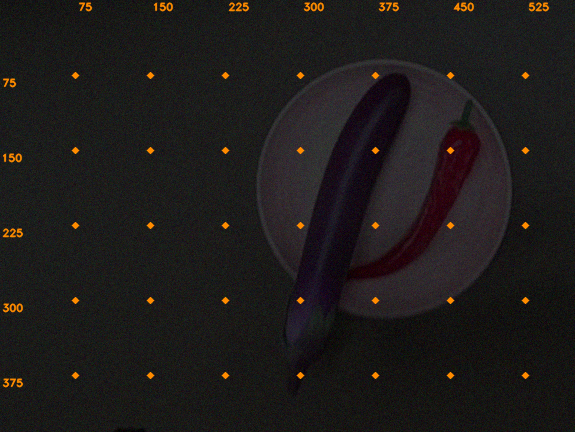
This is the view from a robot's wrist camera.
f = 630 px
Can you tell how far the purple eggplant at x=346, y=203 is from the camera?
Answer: 46.2 cm
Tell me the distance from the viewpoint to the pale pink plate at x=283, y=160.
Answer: 50.3 cm
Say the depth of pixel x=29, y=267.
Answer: 59.6 cm
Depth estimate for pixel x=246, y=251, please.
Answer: 53.8 cm
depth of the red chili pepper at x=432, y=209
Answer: 46.8 cm
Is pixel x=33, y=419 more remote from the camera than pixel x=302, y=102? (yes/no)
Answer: yes
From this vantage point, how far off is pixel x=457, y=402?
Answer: 50.2 cm
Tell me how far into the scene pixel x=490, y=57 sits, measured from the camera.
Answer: 46.4 cm
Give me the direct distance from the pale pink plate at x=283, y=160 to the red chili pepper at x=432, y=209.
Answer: 12.4 cm
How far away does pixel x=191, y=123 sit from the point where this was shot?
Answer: 53.8 cm
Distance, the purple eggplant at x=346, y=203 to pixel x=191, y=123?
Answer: 15.9 cm
